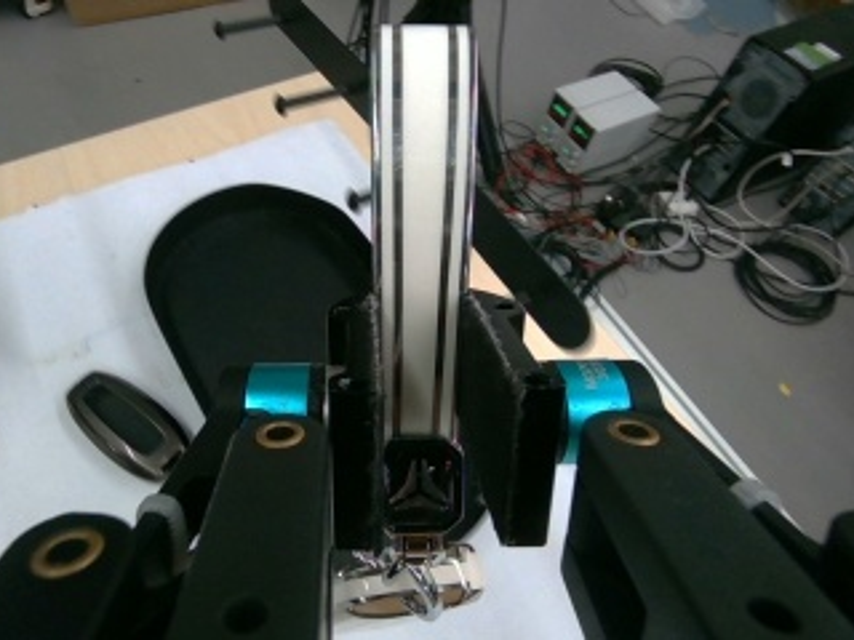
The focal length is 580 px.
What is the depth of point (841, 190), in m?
1.275
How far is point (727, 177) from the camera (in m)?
1.333
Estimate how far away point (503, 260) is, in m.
0.216
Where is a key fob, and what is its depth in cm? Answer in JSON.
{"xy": [126, 422], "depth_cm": 34.8}
